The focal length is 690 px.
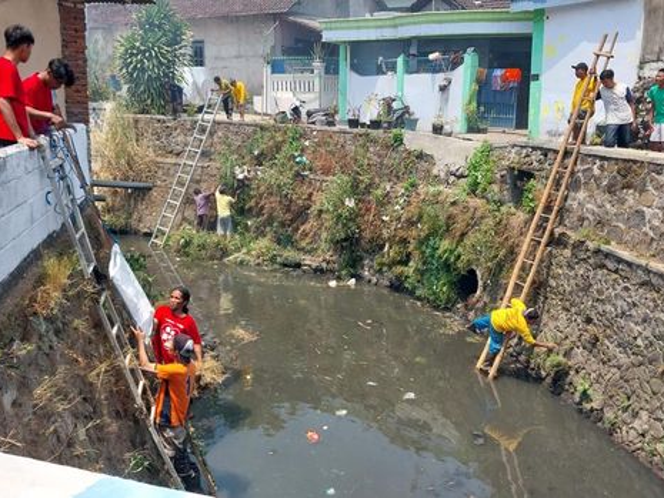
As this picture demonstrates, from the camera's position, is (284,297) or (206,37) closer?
(284,297)

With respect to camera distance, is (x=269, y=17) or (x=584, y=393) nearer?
(x=584, y=393)

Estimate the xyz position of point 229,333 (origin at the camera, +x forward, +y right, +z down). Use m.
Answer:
(12.31, -1.82, 1.50)

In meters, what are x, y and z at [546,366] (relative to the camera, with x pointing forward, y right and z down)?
(10.15, 3.20, 1.75)

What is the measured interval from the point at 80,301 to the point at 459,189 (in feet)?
29.7

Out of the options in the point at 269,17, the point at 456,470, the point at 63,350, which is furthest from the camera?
the point at 269,17

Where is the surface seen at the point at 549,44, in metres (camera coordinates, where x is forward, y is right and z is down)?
(16.60, 5.31, -5.00)

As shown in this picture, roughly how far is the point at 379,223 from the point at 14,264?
1039cm

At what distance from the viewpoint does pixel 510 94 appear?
19.0m

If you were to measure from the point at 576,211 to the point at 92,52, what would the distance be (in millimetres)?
32246

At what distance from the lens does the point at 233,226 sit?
1846 centimetres

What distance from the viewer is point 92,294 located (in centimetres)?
624

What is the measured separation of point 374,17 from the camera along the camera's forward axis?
2121 centimetres

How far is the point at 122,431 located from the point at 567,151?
8.14 metres

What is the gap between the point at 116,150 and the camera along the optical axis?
19954 mm

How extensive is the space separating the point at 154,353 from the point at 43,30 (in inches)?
212

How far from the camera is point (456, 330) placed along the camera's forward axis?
12345 mm

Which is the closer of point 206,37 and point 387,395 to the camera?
point 387,395

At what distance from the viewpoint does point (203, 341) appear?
1111cm

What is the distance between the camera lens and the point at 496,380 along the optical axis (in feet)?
34.0

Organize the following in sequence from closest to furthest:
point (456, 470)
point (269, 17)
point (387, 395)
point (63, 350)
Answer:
point (63, 350)
point (456, 470)
point (387, 395)
point (269, 17)

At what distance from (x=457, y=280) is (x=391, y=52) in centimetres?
1073

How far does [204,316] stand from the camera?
13.3 meters
